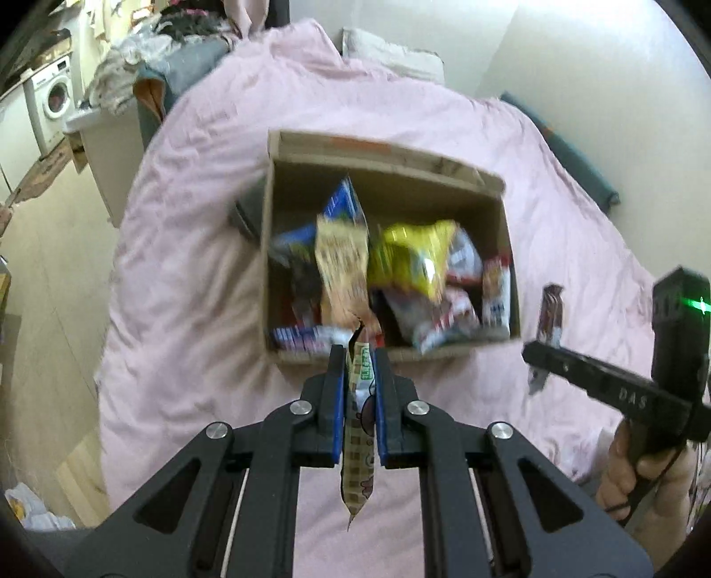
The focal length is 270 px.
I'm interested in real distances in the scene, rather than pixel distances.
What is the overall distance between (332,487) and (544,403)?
1.057 feet

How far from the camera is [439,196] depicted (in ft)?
0.998

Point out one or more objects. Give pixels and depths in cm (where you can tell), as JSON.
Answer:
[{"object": "cardboard box", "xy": [394, 355]}, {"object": "thin checked snack packet", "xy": [358, 466], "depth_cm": 9.1}, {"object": "pink bedspread", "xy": [200, 266], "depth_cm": 29.9}]

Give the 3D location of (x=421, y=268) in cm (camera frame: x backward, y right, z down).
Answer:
(-23.8, 5.7, -1.5)

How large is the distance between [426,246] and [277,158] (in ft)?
0.525

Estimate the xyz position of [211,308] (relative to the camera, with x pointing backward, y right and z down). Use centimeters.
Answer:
(-27.9, -16.5, 2.6)

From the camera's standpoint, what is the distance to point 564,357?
0.469 feet

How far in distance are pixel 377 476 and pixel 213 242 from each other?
33.6 cm

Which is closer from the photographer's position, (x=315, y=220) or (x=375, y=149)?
(x=315, y=220)

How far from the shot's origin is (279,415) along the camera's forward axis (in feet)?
0.242

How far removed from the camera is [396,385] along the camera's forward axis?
0.091 metres

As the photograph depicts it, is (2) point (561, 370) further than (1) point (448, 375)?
No

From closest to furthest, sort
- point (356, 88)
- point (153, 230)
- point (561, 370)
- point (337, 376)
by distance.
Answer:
point (337, 376)
point (561, 370)
point (153, 230)
point (356, 88)

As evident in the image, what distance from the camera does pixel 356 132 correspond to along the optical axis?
0.572 metres

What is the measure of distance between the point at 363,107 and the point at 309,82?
0.639 feet

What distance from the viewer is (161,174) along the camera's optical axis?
29.2 centimetres

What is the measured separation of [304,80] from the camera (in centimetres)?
64.9

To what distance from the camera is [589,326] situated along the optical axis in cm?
42.7
